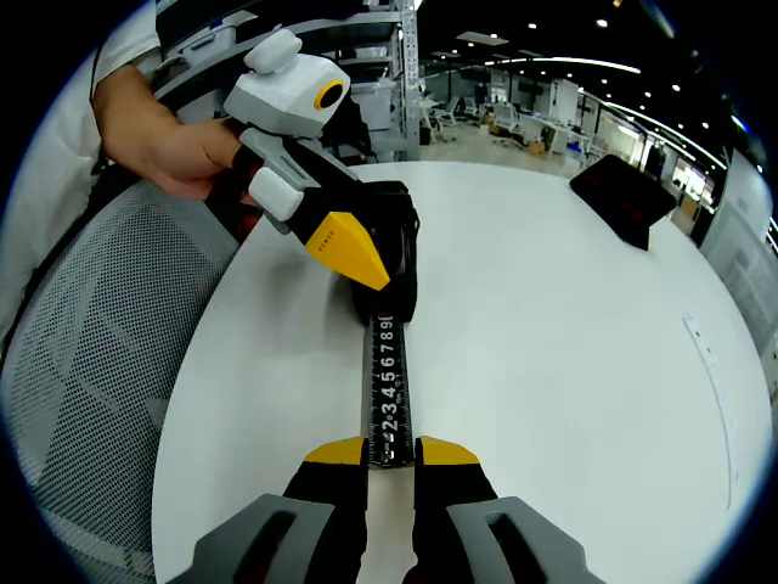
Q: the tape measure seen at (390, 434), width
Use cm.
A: ~2.1 centimeters
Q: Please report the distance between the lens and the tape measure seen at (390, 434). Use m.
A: ~0.117 meters
